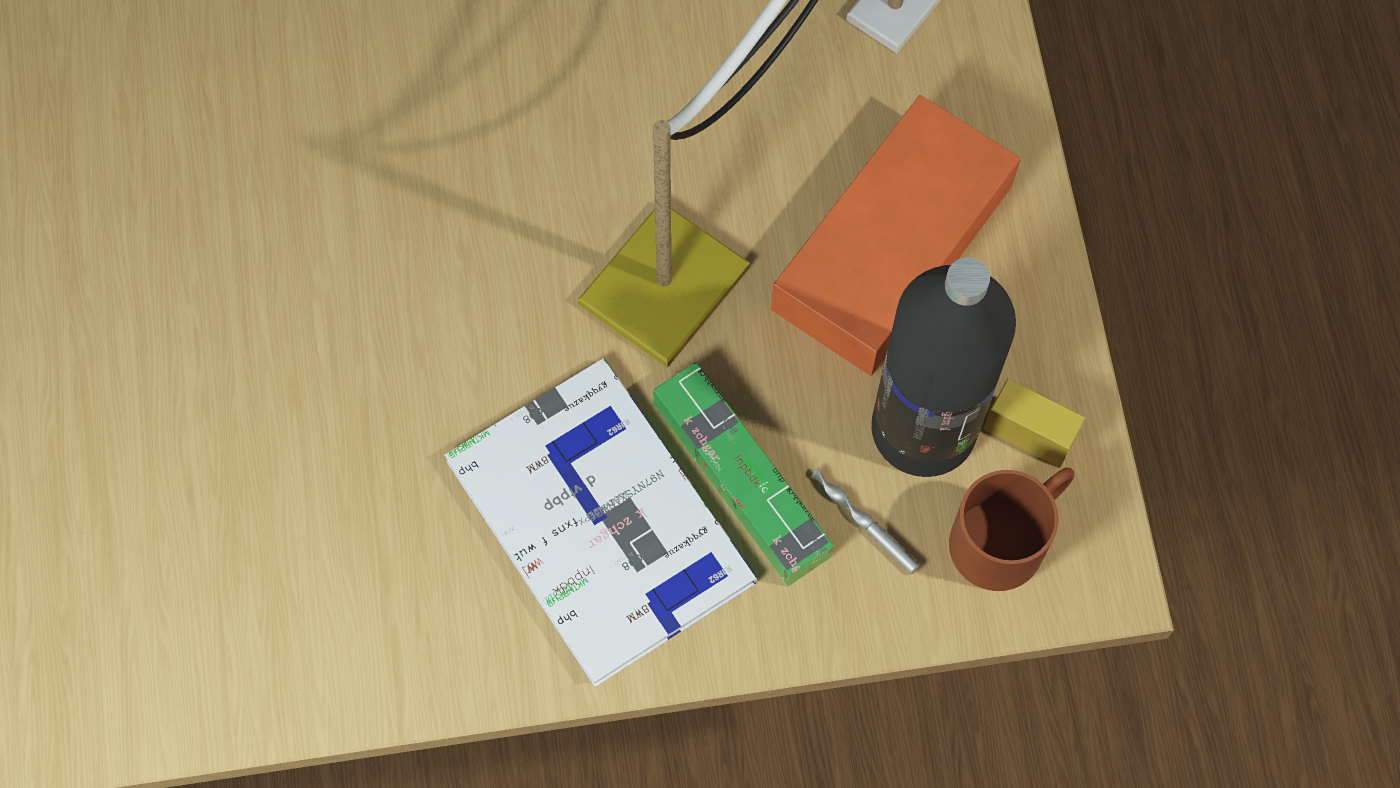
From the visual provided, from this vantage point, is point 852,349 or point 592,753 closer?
point 852,349

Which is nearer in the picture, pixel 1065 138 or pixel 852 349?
pixel 852 349

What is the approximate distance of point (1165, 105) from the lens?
286.3 cm

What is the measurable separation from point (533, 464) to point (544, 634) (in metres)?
0.139

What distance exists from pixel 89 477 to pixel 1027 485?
0.760m

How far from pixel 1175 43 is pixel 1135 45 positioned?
5.1 centimetres

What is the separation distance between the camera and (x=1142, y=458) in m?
2.700

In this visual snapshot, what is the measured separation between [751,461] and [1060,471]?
0.246 m

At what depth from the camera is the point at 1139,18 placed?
114.40 inches

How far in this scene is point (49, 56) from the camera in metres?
2.016

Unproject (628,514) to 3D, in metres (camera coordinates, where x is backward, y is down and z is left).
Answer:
(-1.856, 0.097, 0.058)

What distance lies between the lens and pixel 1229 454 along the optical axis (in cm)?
270.3

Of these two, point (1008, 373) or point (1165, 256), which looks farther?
point (1165, 256)

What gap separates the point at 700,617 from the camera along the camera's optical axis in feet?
6.046

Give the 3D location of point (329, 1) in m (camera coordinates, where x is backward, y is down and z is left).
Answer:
(-2.038, -0.347, 0.328)

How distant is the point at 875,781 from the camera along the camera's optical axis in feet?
8.414

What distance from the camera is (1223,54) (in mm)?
2889
